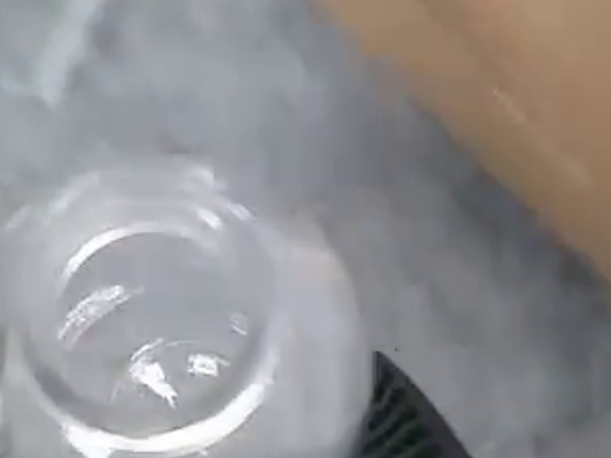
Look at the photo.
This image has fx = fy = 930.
1. How far is pixel (262, 23) from me, looking through this camera? Tell me briefly.
Estimated at 21.4 cm.
2. Can you tell how far pixel (498, 366) is from the camera? Tell me briefly.
Its depth is about 23.7 cm.
3. Checking: how far is pixel (498, 366) from pixel (262, 23)? Tell me briefly.
Around 10.3 cm.
4. If I'm looking through this camera, how far away is pixel (482, 337)? Tell me briefly.
About 23.5 cm.
5. Pixel (62, 52): more than 10 cm from the lens or not?
Yes.
6. Estimate the distance that separates pixel (482, 337) and pixel (229, 48). Tell me briefly.
My estimate is 9.5 cm.
7. Give me the range from the camera to pixel (229, 48). Tell me briefly.
21.3 cm or so.
